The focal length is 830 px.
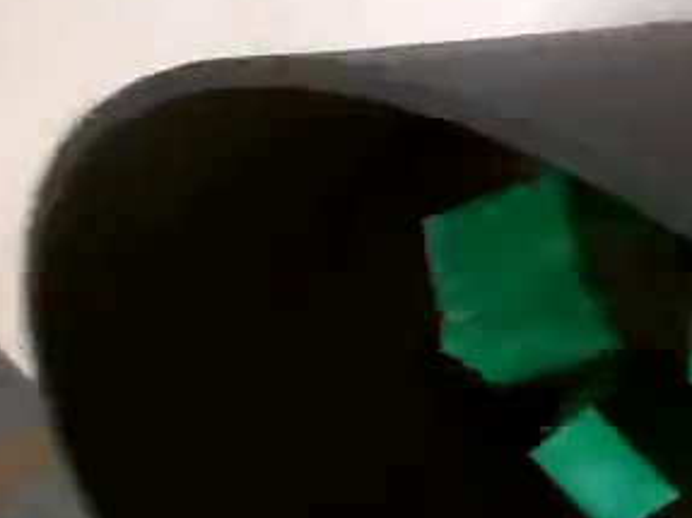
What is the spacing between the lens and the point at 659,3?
0.427 ft

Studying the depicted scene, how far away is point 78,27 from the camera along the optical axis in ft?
0.725

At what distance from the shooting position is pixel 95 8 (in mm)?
214

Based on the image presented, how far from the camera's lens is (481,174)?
0.160 meters

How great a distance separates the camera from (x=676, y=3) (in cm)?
12.9

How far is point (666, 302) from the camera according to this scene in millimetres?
156
